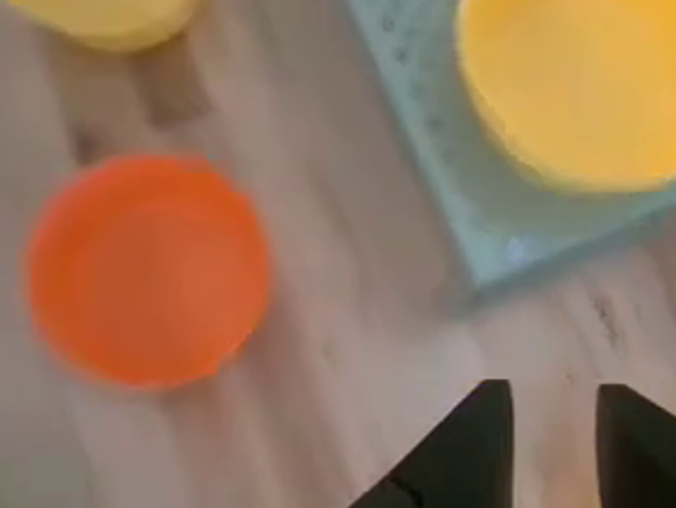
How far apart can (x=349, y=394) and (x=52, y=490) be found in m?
0.162

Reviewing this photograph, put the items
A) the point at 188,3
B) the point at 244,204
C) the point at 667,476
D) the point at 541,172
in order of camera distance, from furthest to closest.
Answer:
the point at 188,3 > the point at 244,204 > the point at 541,172 > the point at 667,476

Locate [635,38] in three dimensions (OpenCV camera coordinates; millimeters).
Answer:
(129, -94, 317)

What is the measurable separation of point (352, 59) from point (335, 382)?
20.0 centimetres

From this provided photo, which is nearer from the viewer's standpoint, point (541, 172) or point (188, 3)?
point (541, 172)

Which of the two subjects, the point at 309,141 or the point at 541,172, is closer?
the point at 541,172

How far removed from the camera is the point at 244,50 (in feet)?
1.599

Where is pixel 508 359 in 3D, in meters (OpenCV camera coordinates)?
(0.101, 0.062, 0.440)

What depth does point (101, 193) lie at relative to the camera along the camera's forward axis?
43.1 centimetres

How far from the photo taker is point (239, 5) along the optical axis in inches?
19.48

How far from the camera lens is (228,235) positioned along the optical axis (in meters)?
0.455

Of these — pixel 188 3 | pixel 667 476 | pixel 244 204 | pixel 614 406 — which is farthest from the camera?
pixel 188 3

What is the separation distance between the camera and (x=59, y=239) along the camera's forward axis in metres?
0.425

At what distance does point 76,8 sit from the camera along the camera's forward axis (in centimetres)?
48.7

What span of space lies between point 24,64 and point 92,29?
44 mm

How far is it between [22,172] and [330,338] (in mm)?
197

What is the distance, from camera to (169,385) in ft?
1.433

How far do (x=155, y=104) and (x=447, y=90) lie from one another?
0.695 ft

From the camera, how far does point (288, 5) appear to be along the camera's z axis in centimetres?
49.5

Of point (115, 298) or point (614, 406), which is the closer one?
point (614, 406)

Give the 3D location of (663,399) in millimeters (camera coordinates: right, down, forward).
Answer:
(197, 88, 432)

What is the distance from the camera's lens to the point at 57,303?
422 millimetres

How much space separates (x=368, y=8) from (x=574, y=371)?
23.8cm
